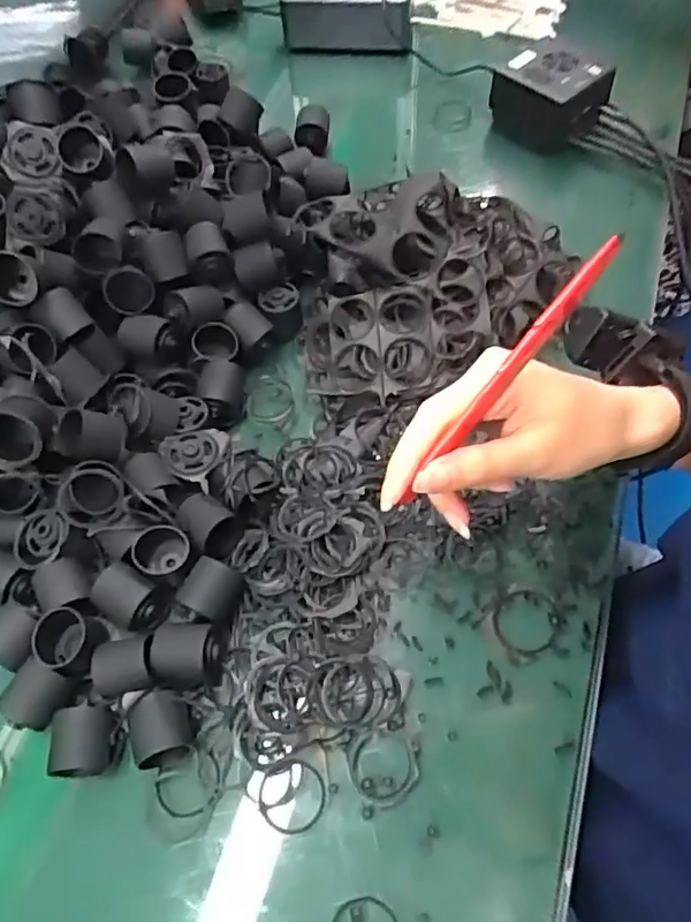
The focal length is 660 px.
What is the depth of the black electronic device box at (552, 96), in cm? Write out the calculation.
Edges: (494, 70), (596, 121)
Real size ≈ 10.1 cm
Apparent size = √((596 - 494)² + (121 - 70)²) = 114 px
Distance = focal length × real size / apparent size = 660 × 10.1 / 114 = 58.5 cm
